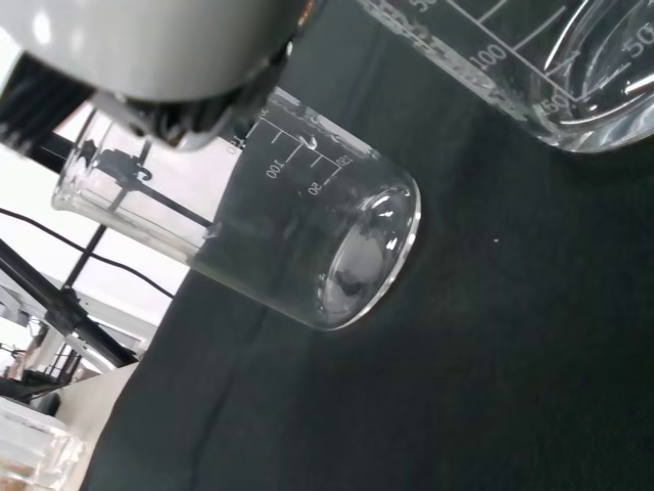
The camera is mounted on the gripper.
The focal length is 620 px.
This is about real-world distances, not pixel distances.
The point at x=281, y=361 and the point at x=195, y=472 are 6.6 cm apart.
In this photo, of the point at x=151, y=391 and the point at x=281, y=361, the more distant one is the point at x=151, y=391.
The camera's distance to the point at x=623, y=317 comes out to 11.2 cm.
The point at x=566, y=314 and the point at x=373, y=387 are 6.5 cm apart.
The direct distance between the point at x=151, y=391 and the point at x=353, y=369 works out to 25.3 cm.
